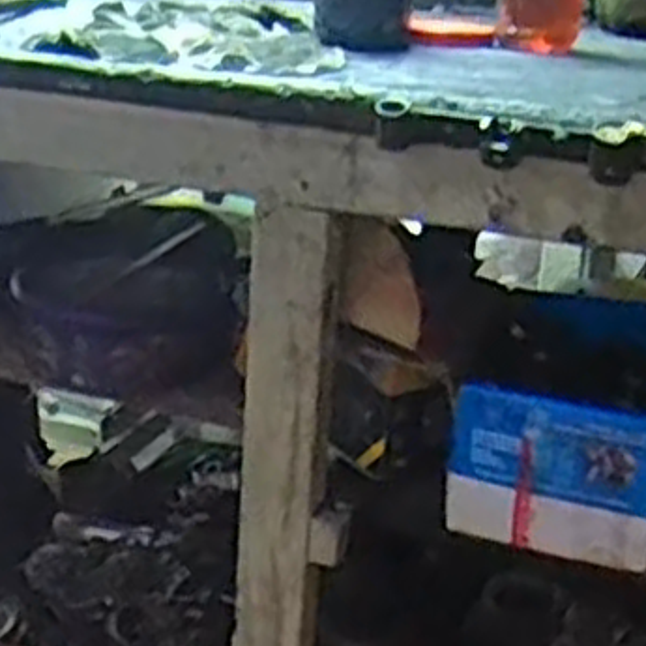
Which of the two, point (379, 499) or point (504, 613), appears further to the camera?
point (504, 613)

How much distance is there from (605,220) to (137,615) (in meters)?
0.641

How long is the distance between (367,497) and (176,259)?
16.17 inches

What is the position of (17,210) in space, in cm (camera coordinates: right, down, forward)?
(-39.6, -14.6, 159.7)

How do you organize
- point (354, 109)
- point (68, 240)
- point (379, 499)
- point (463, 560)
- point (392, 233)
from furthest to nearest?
point (68, 240) > point (463, 560) > point (379, 499) > point (392, 233) > point (354, 109)

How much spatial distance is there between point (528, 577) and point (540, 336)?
0.259 metres

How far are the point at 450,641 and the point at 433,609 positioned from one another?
3.9 cm

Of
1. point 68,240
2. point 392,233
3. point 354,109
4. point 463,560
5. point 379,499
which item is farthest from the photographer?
point 68,240

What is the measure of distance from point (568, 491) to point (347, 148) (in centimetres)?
34.5

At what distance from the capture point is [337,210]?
1.019 meters

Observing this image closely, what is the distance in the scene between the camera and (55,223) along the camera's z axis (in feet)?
4.897

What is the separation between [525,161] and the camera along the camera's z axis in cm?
91.7

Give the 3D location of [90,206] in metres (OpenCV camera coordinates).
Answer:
(-0.287, -0.144, 1.519)

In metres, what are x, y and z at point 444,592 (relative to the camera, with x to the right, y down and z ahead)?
(0.129, 0.286, 1.301)

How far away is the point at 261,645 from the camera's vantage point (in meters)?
1.146

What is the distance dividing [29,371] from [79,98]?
35.2 cm

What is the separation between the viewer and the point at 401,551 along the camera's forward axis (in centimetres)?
129.6

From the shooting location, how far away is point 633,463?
1.000 metres

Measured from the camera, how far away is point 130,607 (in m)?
1.250

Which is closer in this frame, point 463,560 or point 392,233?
point 392,233

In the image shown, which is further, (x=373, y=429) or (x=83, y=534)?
(x=83, y=534)

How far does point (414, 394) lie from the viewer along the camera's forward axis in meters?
1.087

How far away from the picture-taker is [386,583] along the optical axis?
1308mm
